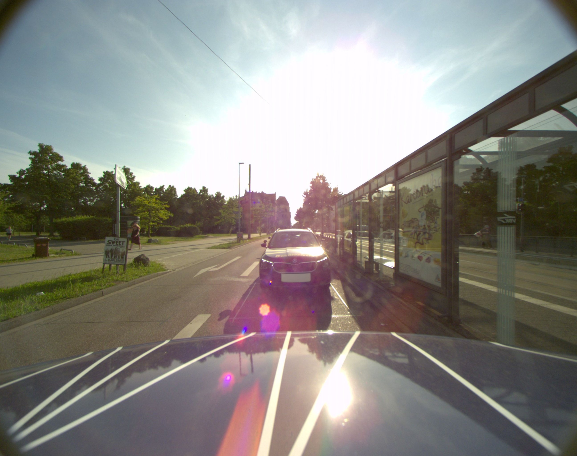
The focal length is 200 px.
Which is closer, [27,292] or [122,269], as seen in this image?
[27,292]

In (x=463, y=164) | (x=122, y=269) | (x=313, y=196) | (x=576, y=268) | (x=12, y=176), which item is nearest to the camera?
(x=463, y=164)

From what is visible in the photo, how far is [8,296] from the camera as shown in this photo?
4.61 m

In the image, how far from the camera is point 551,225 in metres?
19.3

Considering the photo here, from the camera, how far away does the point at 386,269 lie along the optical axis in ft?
16.7

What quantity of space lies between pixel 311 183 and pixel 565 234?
24.0 m

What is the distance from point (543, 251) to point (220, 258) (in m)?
18.1

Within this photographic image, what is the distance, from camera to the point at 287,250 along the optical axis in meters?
6.71

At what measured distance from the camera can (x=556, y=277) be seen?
7.19 metres

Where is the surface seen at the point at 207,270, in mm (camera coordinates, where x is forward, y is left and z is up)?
(8490, 3445, -1686)

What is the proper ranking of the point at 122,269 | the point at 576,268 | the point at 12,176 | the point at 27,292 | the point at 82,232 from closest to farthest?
the point at 27,292 < the point at 122,269 < the point at 576,268 < the point at 82,232 < the point at 12,176

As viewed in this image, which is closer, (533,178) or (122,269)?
(122,269)

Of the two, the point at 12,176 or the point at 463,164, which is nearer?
the point at 463,164

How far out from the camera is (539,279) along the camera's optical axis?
7.02 meters

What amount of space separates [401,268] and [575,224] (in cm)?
2831

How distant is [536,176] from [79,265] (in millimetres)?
32526

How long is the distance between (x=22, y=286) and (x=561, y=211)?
3475cm

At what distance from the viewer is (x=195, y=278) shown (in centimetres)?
709

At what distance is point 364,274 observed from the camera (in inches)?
248

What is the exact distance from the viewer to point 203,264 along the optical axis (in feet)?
32.4

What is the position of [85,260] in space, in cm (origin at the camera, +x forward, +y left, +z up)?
(962, 971, -143)

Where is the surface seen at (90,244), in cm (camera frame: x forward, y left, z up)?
(1848, 1819, -131)

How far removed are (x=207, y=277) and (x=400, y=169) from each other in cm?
670
